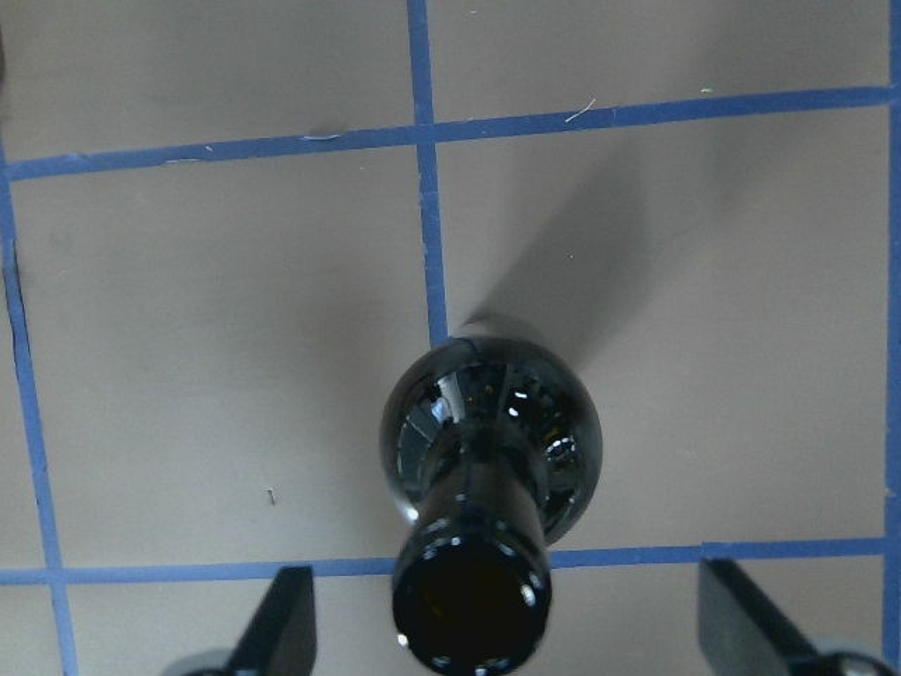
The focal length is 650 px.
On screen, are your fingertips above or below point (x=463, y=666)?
above
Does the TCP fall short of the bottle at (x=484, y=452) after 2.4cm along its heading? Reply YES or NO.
NO
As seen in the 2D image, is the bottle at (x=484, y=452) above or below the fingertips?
above
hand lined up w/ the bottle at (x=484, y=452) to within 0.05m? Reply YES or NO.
YES
